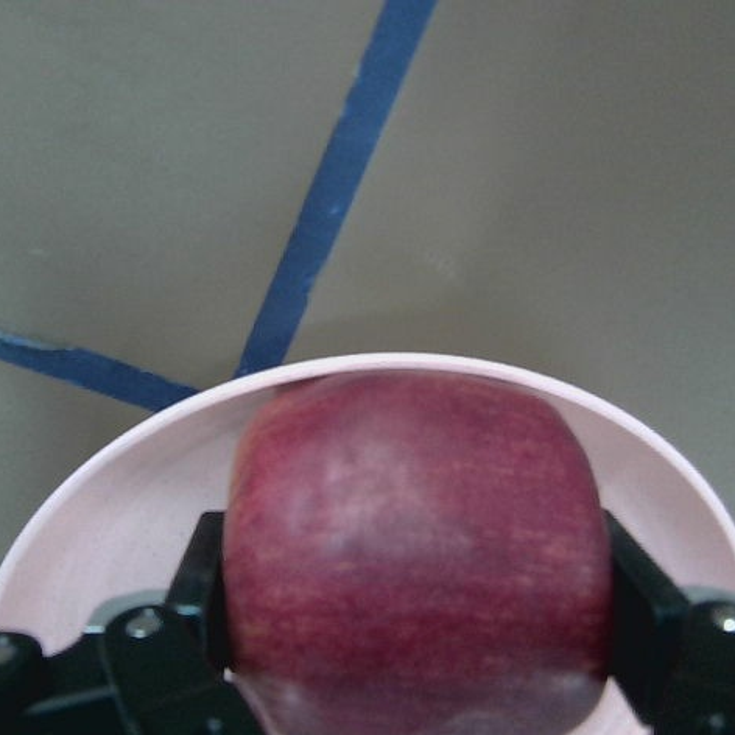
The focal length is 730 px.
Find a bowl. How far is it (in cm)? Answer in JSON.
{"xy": [109, 536], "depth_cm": 17.5}
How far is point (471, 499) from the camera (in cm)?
11.5
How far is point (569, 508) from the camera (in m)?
0.120
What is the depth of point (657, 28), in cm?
15.4
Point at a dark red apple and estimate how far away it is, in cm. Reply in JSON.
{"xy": [418, 548], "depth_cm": 11.2}
